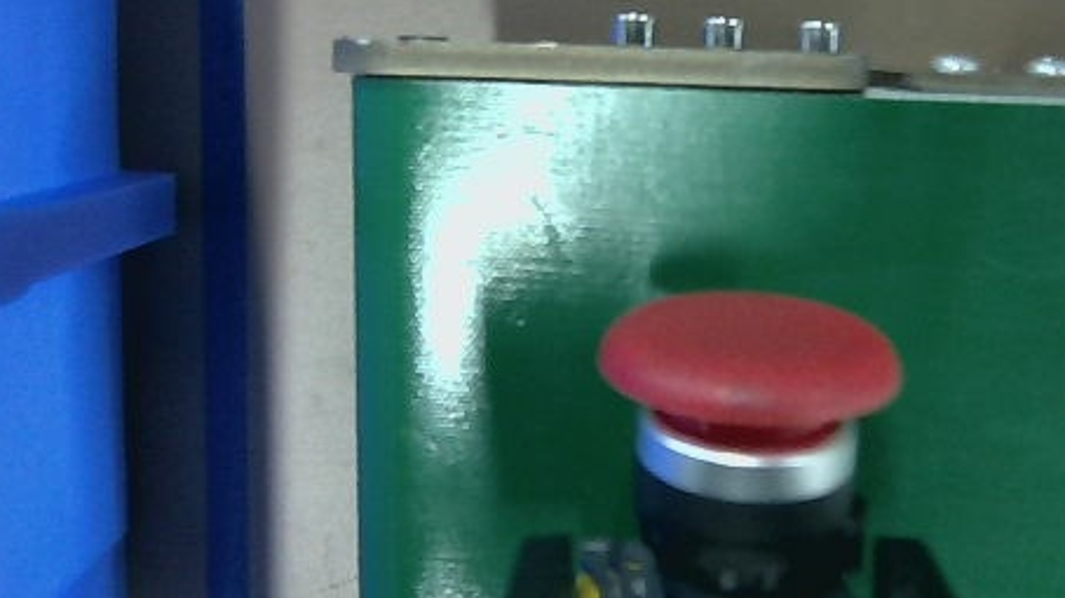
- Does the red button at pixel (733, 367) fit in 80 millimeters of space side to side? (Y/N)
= Y.
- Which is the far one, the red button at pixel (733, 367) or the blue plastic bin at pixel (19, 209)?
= blue plastic bin
